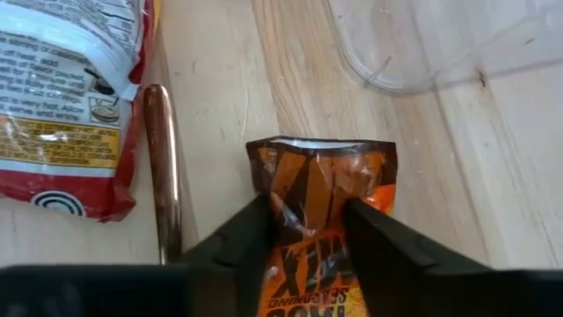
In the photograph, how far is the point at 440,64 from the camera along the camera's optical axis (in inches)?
5.23

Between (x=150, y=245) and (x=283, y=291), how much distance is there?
2.37 inches

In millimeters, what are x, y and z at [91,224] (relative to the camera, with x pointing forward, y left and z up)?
(116, 78, -27)

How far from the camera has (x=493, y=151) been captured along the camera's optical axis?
129 millimetres

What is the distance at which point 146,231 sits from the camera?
0.385 ft

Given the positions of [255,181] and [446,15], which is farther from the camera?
[446,15]

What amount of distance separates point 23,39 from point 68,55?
0.011 m

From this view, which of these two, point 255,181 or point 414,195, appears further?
point 414,195

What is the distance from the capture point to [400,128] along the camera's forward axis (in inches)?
5.06

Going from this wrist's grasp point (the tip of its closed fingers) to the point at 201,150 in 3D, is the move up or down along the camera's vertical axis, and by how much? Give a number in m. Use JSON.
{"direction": "up", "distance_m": 0.023}

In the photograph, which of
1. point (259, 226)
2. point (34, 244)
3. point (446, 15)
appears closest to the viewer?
point (259, 226)

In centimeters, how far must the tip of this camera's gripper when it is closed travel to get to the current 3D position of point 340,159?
2.6

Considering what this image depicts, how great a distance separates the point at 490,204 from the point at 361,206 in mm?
74

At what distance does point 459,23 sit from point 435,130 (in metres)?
0.055

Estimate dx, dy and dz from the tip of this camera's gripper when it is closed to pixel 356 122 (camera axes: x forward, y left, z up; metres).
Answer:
(0.019, -0.023, 0.035)

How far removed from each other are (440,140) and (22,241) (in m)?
0.181

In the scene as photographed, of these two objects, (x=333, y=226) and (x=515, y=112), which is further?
(x=515, y=112)

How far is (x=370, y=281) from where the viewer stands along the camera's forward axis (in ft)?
0.267

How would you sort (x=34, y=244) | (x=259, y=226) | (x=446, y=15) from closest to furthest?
(x=259, y=226) < (x=34, y=244) < (x=446, y=15)

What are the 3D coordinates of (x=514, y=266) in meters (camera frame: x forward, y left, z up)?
(0.123, -0.101, -0.047)

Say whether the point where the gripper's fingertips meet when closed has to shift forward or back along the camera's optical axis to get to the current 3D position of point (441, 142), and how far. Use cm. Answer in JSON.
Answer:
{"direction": "forward", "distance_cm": 2.0}

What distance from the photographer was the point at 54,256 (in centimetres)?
11.4

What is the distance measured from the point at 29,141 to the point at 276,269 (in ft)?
0.283

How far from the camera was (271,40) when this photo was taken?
131 millimetres

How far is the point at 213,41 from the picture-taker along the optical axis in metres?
0.129

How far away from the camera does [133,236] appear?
0.383 ft

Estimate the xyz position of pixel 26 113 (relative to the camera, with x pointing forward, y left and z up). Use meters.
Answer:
(0.086, 0.077, 0.014)
